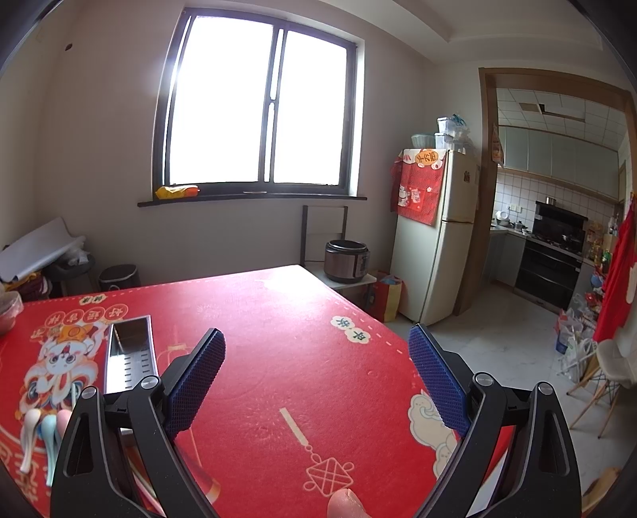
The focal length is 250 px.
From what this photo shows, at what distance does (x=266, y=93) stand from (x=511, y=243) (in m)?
3.244

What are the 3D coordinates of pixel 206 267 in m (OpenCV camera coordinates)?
(-0.645, 0.011, 1.379)

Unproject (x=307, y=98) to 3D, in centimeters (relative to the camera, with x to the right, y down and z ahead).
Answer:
(-4.5, -120.4, 148.9)

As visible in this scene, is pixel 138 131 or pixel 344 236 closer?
pixel 138 131

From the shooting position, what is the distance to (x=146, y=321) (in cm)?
41.2

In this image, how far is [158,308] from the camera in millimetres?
518

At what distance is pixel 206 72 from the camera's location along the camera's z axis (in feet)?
3.525

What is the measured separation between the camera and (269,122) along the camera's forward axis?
1404 mm

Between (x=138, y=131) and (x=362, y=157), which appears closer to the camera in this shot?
(x=138, y=131)

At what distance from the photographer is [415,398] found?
32.4cm

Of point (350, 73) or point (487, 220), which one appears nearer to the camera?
point (350, 73)

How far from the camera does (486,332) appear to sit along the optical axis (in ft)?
5.606

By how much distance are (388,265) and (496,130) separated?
1.674m

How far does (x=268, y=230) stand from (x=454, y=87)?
6.992ft

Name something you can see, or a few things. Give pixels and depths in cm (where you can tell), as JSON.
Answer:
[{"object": "spoons", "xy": [49, 432]}, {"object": "fridge", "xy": [436, 235], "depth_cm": 157.7}, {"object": "tray", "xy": [129, 356], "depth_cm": 34.3}]

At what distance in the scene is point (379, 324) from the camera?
1.743ft

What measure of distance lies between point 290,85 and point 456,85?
1.548 m

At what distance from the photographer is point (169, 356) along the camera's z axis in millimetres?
374
